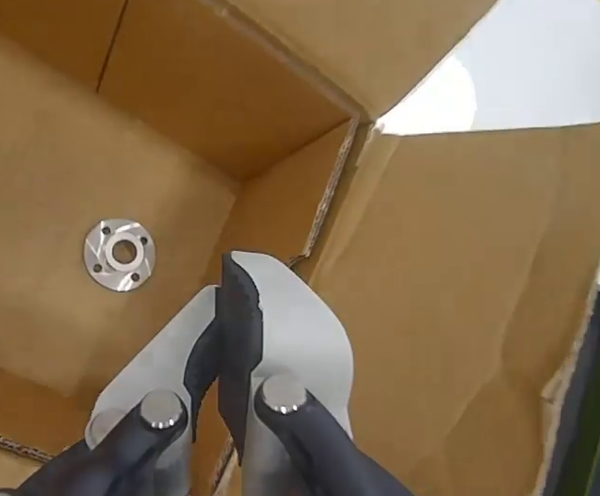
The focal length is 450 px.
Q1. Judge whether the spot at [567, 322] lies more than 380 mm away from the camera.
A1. no

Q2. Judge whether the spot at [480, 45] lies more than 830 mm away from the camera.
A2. yes

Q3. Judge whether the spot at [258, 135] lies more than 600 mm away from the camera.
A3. no

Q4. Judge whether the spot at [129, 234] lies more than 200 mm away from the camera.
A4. yes

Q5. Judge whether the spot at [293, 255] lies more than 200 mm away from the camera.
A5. yes

